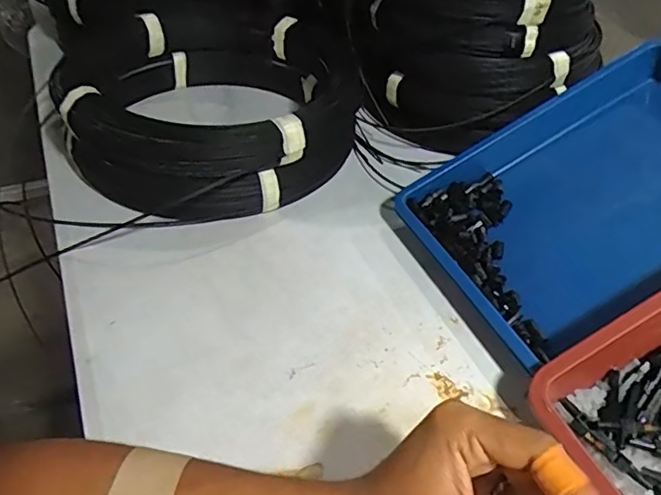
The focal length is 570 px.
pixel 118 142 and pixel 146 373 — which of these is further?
pixel 118 142

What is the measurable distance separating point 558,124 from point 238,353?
38.6 cm

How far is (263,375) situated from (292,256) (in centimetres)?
13.2

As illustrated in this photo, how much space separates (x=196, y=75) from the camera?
741mm

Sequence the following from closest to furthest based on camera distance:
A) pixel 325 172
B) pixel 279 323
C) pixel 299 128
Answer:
pixel 279 323
pixel 299 128
pixel 325 172

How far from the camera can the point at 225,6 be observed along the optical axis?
66.0 cm

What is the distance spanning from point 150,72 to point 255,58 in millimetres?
131

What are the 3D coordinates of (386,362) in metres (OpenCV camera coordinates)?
(0.044, 0.089, 0.440)

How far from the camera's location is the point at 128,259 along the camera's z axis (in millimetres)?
517

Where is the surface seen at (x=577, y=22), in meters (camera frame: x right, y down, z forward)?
(0.268, -0.245, 0.609)

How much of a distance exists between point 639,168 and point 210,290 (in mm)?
406

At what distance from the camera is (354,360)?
0.44 metres

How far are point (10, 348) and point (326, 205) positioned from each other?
3.452 feet

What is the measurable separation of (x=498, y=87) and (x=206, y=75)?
37.3 centimetres

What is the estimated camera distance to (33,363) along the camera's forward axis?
49.22 inches

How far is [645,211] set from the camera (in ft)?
1.62

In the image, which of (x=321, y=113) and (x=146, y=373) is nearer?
(x=146, y=373)

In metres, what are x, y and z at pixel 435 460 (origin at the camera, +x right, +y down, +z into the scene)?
(0.048, 0.097, 0.257)

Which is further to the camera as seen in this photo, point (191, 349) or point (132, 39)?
point (132, 39)

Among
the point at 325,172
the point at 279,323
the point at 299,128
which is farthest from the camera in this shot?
the point at 325,172

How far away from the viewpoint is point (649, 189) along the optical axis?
506mm

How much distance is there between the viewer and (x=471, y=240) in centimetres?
52.3

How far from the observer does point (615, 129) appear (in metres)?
0.55
